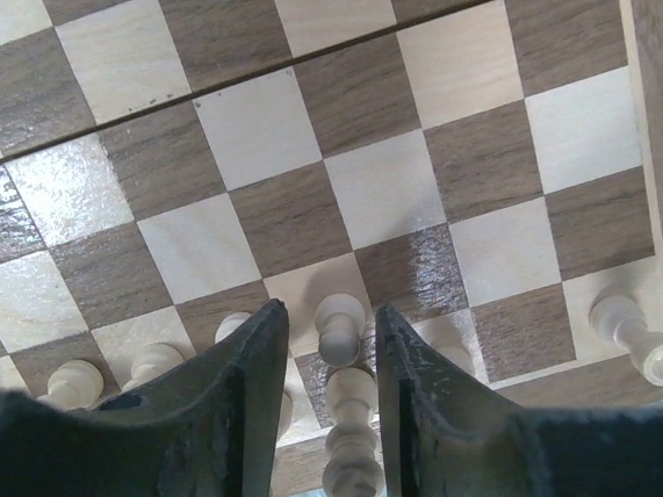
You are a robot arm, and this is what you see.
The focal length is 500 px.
i need the depth for the spot at pixel (359, 347)
Answer: 0.168m
What's the camera depth reading for the spot at pixel (222, 158)?
Answer: 0.151m
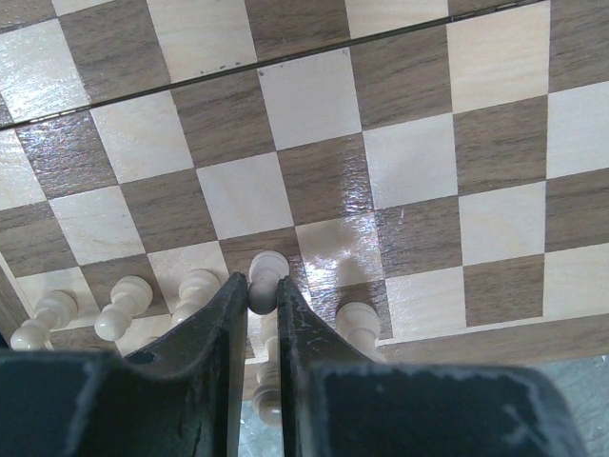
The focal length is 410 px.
i need the depth for the spot at pixel (403, 78)
Answer: 0.137m
What's the camera depth reading for the spot at pixel (363, 49)?
Answer: 0.134m
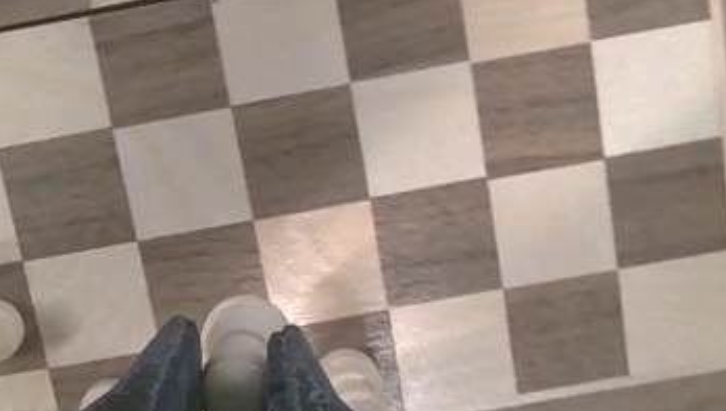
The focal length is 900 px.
i need the depth for the spot at pixel (149, 51)
Answer: 0.223m
What's the camera depth reading for the spot at pixel (201, 309)?
Answer: 0.235m
